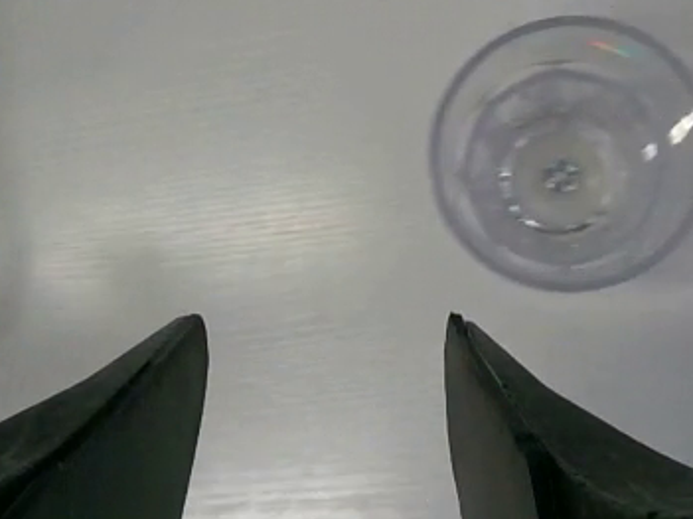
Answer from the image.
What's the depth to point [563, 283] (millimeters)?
Close to 321 mm.
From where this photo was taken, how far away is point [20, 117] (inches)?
It's roughly 15.1 in from the lens.
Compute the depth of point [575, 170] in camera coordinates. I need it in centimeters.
32.0 cm, roughly.
